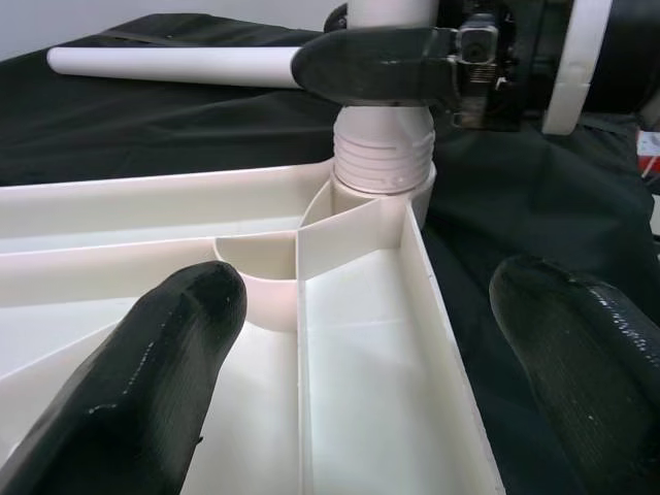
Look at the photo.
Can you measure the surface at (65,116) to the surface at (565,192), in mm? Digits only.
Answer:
455
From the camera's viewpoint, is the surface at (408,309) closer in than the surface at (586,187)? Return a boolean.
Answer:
true
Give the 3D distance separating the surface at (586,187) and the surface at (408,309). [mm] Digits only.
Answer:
190
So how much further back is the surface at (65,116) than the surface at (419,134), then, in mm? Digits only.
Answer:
220
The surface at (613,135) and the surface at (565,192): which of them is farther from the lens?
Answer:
surface at (613,135)
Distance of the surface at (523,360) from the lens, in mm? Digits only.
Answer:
89
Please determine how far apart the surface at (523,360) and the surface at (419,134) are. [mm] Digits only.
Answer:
132
